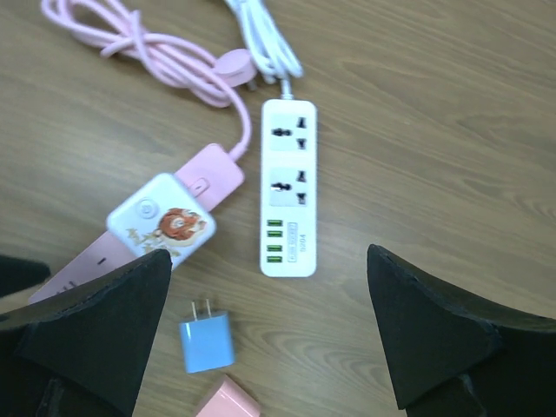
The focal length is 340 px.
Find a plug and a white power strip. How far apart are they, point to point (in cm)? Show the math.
Plug: pixel (207, 345), depth ≈ 28.3 cm
White power strip: pixel (288, 125), depth ≈ 30.6 cm
Difference in the image plane ≈ 19.9 cm
Depth difference = 30.6 - 28.3 = 2.3 cm
Total distance = sqrt(difference in the image plane^2 + depth difference^2) = sqrt(19.9^2 + 2.3^2) = 20.0 cm
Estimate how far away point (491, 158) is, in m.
0.357
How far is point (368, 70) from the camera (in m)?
0.353
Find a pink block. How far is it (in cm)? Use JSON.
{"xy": [227, 400], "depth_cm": 28.0}
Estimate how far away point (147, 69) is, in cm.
32.9
